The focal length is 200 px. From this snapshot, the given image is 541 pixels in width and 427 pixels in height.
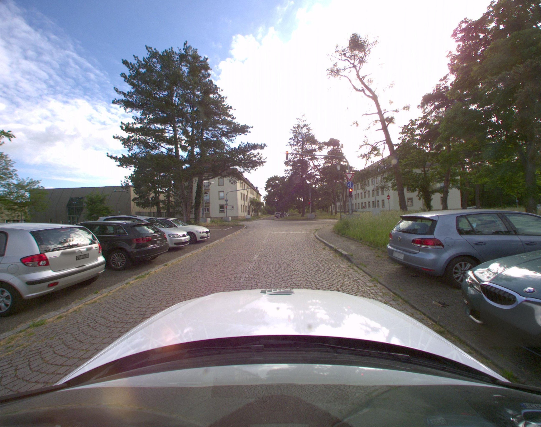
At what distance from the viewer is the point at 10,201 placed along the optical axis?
97.3 ft

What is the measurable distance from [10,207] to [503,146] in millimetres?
57788

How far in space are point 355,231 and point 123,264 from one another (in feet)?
31.8

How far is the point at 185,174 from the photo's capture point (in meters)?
19.6

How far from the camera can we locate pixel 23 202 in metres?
30.7

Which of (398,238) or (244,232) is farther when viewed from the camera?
(244,232)

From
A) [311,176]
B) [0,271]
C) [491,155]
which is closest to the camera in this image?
[0,271]

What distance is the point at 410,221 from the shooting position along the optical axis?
495 cm

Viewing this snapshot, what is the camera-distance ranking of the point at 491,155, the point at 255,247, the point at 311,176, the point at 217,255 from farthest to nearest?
the point at 311,176
the point at 491,155
the point at 255,247
the point at 217,255

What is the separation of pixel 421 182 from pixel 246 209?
48410 millimetres

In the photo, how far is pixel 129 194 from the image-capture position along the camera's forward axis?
53449 millimetres

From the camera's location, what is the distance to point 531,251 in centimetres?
269

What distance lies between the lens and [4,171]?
99.0 ft

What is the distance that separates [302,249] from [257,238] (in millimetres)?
4617

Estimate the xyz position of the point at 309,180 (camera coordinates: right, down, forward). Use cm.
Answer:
(729, -656, 4259)

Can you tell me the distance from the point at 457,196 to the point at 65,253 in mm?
68843

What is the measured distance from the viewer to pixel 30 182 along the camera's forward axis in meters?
31.6

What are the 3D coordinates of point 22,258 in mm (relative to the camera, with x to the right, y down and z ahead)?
(-4283, 774, 3444)

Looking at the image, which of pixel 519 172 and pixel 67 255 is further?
pixel 519 172

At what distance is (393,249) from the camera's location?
485 cm

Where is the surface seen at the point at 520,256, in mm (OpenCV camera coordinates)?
(3078, 553, 2535)

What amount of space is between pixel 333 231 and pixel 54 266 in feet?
45.2

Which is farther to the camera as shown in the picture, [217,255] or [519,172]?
[519,172]
